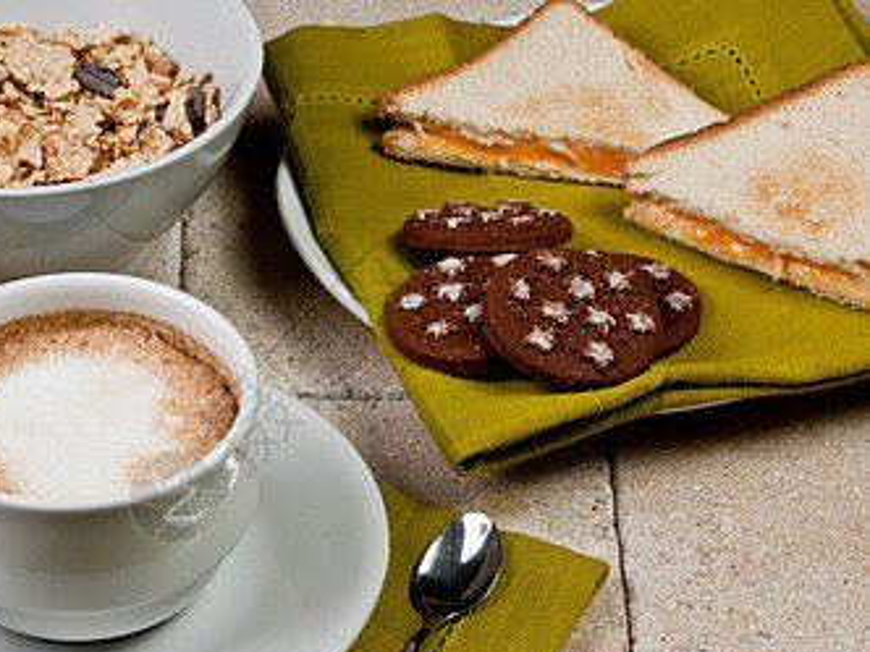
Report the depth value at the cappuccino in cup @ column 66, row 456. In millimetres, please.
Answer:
605 mm
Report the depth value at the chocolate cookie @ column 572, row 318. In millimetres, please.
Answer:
740 mm
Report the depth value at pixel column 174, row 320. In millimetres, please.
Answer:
645 mm
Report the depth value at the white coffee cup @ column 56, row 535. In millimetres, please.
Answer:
584 mm
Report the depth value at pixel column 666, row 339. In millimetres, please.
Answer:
750 mm
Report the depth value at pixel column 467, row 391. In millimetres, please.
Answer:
733 mm
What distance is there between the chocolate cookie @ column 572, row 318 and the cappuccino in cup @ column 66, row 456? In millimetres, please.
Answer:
207 mm
